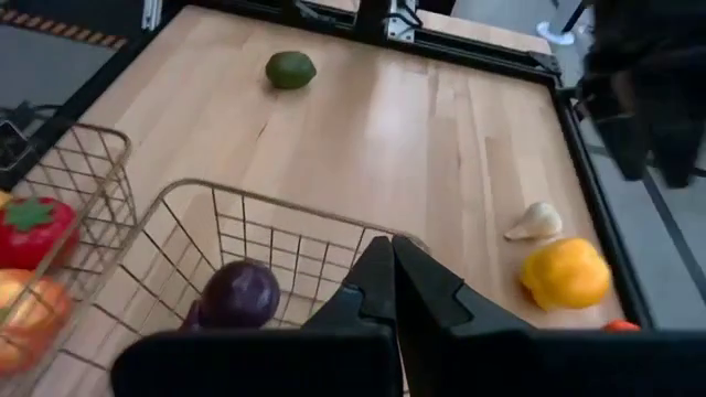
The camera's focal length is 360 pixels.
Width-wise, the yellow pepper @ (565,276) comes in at eight centimetres.
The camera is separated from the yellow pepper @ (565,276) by thirty-seven centimetres.
